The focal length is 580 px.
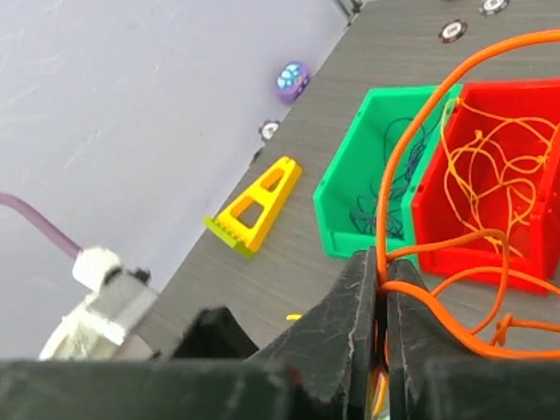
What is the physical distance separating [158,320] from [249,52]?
1.337 feet

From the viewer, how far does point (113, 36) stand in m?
0.773

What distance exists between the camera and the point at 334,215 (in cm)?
58.6

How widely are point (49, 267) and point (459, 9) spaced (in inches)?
24.63

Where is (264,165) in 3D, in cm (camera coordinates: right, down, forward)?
(-1.8, -6.2, 82.2)

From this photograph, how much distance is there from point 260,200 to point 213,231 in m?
0.093

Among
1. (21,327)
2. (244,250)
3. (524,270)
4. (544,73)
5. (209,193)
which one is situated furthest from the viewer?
(209,193)

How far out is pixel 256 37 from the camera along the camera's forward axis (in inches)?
34.82

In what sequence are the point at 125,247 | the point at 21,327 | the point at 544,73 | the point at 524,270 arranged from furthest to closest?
the point at 125,247 → the point at 21,327 → the point at 544,73 → the point at 524,270

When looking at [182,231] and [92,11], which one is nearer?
[92,11]

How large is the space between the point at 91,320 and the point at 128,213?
553 mm

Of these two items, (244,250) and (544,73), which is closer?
(544,73)

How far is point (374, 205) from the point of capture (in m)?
0.615

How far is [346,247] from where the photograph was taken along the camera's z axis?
1.877ft

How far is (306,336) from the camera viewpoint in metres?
0.092

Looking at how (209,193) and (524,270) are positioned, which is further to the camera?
(209,193)

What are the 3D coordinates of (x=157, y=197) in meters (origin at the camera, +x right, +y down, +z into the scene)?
(-0.165, -0.018, 0.854)

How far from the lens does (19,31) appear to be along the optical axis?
71.6 cm

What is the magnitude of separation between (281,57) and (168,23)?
7.34 inches

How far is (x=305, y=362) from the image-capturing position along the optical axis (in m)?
0.082

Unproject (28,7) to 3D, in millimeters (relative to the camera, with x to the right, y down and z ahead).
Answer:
(-279, -231, 715)

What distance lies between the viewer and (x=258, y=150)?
85.3 cm

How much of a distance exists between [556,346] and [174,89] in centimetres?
61.1
